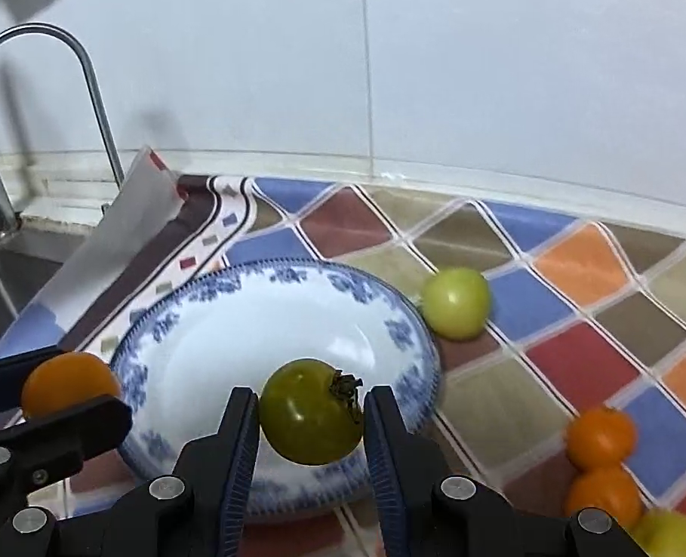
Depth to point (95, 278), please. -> approx. 38 cm
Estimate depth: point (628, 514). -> approx. 18 cm
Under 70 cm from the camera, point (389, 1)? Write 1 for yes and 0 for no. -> 1
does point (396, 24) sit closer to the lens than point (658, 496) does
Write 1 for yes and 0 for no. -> 0
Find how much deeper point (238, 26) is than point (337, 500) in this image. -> approx. 15 cm
